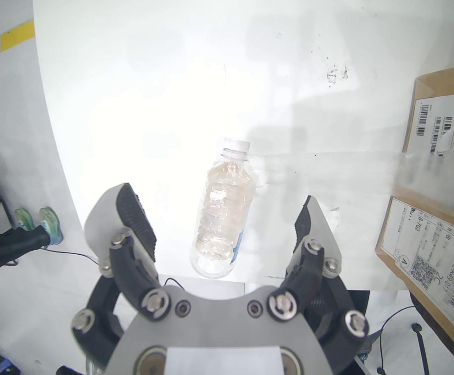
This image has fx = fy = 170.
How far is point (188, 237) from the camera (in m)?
0.286
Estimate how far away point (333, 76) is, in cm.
18.3
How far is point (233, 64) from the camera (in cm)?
19.5
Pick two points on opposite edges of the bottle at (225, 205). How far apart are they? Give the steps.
Actual size ≈ 18.3 cm
Endpoints: (209, 278), (240, 140)
Size in pixels = √((240 - 209)² + (278 - 140)²) = 141 px
